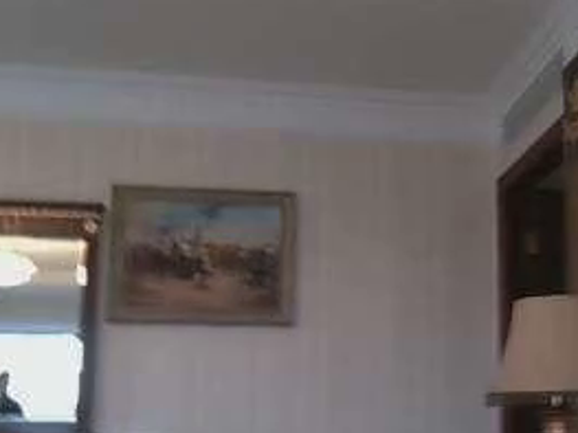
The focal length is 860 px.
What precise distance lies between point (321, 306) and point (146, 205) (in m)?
0.893

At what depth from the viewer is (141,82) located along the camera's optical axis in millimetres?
3981

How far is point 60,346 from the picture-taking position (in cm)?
370.9

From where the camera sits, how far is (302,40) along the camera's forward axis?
3.620 m

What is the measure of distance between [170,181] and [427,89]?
49.17 inches

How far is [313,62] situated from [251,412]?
60.42 inches

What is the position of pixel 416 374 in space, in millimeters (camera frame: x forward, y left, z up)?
(3789, -572, -712)

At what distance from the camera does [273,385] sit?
147.13 inches

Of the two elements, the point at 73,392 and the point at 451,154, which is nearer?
the point at 73,392

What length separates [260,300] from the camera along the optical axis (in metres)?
3.829

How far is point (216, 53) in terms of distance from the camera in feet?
12.311

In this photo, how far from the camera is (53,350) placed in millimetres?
3704

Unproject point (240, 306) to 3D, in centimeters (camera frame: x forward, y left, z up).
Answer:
(381.6, 20.8, -40.3)

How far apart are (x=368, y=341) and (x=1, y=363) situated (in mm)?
1558

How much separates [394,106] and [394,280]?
83.3 centimetres

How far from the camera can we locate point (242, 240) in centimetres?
389.3

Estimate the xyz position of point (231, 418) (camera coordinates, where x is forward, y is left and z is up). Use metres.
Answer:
(3.689, 0.244, -0.875)

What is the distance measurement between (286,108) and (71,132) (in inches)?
37.81

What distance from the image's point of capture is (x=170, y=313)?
3.788m
